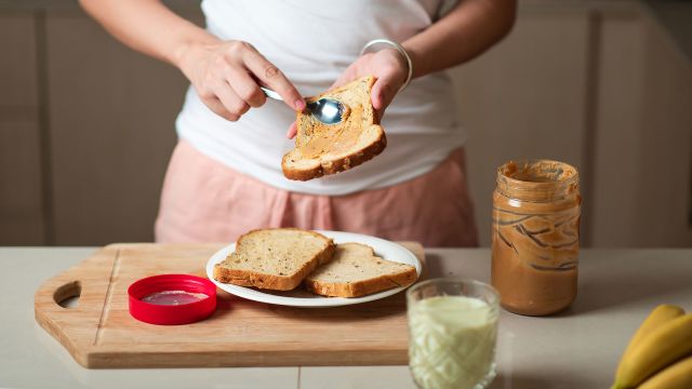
Actual length of the white plate located at (313, 298), please.
(1) 30 cm (2) 77 cm (3) 48 cm (4) 19 cm
4
Next: overall length of the slice of bread located at (275, 258).
(1) 11 cm (2) 25 cm
1
To grasp the glass jar of peanut butter located at (535, 236), what opening width is needed?
(1) 4 cm (2) 8 cm
2
how long is the jar lid located at (172, 299) actually, not in the image
(1) 8 cm (2) 4 cm
1
Please, the length of the glass jar of peanut butter located at (535, 236)?
(1) 14 cm (2) 8 cm
1
